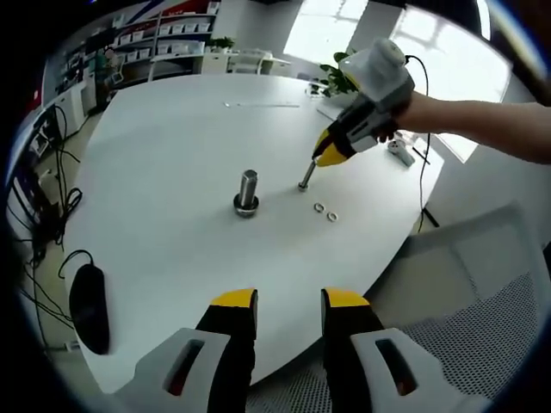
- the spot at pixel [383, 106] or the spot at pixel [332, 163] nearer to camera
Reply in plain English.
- The spot at pixel [383, 106] is nearer the lens.
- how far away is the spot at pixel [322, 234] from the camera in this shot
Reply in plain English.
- Maybe 27.5 cm.
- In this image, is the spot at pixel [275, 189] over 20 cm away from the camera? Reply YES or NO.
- YES
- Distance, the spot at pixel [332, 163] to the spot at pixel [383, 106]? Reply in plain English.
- It comes to 11.2 cm.
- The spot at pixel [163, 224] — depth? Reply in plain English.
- 20.6 cm.
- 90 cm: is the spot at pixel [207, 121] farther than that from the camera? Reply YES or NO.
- NO
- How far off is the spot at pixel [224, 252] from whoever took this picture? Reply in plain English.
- It's 21.3 cm away.
